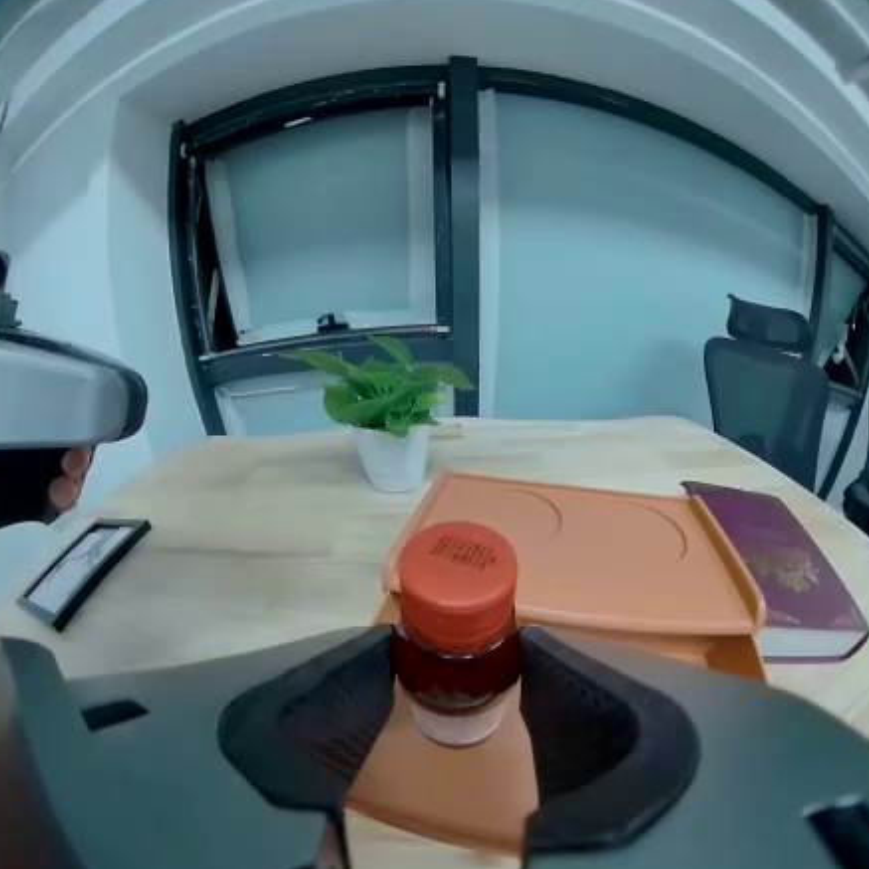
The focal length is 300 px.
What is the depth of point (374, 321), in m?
0.993
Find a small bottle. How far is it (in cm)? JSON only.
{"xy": [456, 647], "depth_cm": 8.5}
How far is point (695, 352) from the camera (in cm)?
96.2
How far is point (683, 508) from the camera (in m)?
0.234
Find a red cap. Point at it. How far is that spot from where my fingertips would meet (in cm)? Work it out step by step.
Where the fingertips would meet: at (438, 622), depth: about 10.7 cm
Red cap: at (460, 569), depth: about 8.6 cm
Ahead = object depth - fingertip depth = 8.6 - 10.7 = -2.1 cm
Right of the fingertips: about 0.8 cm
Down from the fingertips: about -2.7 cm
Straight-line distance = sqrt(ahead^2 + right^2 + down^2) = sqrt((-2.1)^2 + 0.8^2 + (-2.7)^2) = 3.5 cm
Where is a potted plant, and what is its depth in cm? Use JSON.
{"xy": [384, 400], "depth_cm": 31.4}
